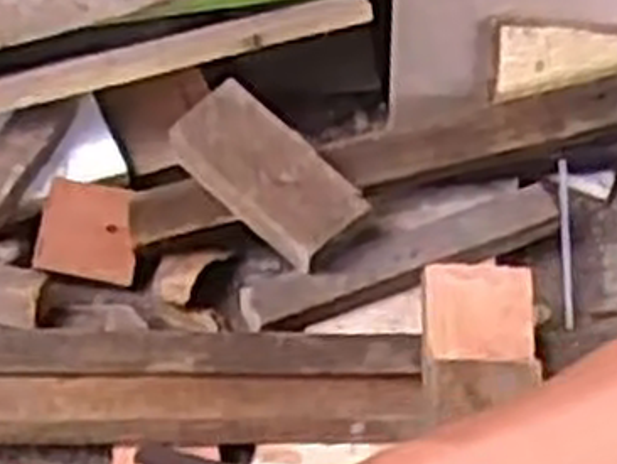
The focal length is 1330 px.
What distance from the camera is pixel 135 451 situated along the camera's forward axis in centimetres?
72.5

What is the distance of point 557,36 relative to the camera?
2.801ft

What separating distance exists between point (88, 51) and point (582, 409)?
1.845ft

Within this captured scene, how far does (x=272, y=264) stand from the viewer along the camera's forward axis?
839 millimetres

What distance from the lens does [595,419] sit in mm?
343

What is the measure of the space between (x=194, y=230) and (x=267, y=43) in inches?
5.07

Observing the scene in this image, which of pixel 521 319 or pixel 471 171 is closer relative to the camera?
pixel 521 319

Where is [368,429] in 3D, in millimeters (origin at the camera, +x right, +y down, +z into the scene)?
(33, 109, 737)

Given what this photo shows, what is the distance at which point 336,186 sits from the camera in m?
0.779

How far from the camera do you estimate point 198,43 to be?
2.773ft

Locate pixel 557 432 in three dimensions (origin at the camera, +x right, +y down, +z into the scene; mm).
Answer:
(65, 53, 348)

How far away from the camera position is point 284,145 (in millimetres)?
784

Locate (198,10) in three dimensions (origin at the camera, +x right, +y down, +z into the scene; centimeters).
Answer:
(-7.1, -14.2, 86.1)

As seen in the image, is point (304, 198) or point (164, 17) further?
point (164, 17)

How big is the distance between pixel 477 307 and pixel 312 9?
0.238 metres

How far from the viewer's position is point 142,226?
800 mm

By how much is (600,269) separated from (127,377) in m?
0.312

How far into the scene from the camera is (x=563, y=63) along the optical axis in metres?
0.855

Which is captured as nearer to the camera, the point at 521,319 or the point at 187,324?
the point at 521,319

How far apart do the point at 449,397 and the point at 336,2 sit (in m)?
0.290

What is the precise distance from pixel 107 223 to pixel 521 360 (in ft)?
0.900
